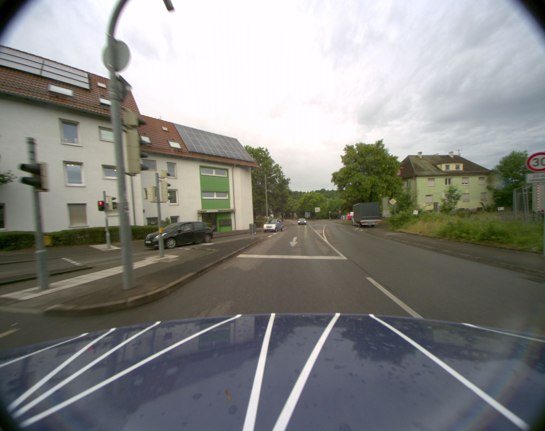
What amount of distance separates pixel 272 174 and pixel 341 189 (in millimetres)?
14171

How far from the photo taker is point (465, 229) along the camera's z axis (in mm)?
9282

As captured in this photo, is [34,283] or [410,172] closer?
[34,283]

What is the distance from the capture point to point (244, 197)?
2578 centimetres

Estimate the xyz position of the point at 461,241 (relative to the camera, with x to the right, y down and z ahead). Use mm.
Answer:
(9062, 1172, 9227)

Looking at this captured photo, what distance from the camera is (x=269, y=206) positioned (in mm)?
39133

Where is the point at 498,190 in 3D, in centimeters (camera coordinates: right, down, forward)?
(3751, -442, 3188)

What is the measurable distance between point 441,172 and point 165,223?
42932mm

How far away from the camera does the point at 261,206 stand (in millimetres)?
38835

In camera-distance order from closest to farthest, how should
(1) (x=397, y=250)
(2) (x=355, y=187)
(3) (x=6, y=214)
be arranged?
(1) (x=397, y=250), (3) (x=6, y=214), (2) (x=355, y=187)

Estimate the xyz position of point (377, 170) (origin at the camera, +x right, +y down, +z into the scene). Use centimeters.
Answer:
(1601, -718, 2954)

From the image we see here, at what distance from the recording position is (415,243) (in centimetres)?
1007

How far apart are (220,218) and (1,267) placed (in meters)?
16.1

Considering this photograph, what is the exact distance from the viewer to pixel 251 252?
29.7 feet

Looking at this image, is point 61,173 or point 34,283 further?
point 61,173

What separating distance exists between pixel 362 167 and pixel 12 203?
3764 cm

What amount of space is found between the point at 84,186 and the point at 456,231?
74.5 feet

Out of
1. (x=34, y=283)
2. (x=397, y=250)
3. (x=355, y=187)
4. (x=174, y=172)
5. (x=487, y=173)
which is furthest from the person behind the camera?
(x=487, y=173)

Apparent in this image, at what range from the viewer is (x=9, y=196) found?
10.9m

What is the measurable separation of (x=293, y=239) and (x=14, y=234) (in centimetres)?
1527

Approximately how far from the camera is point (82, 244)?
11.9 metres

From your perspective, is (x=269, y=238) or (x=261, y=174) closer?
(x=269, y=238)

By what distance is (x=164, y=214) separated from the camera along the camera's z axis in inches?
746
